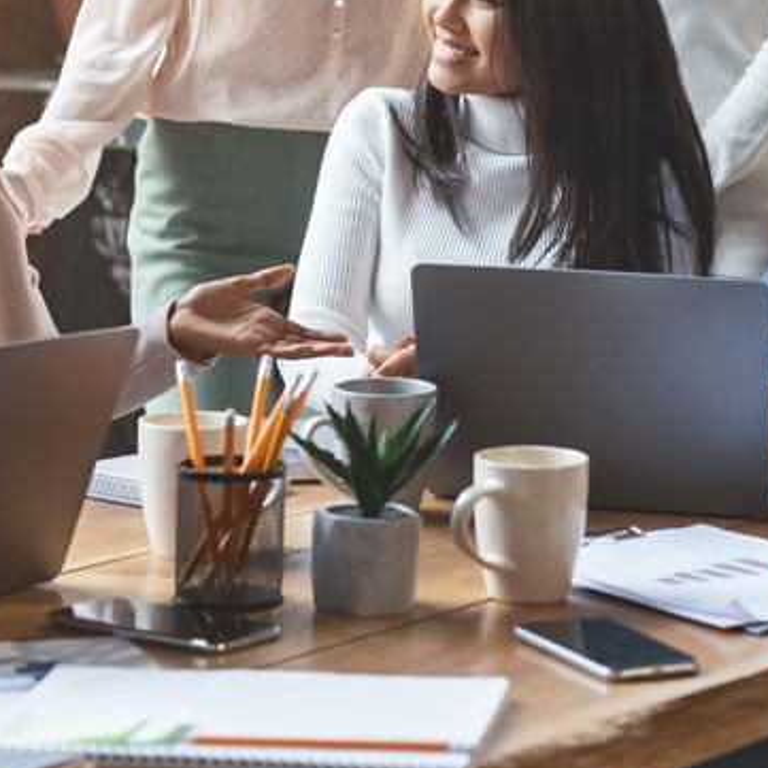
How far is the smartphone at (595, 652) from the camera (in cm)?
143.6
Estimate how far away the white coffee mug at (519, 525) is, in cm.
154.0
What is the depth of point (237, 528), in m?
1.51
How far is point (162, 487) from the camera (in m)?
1.66
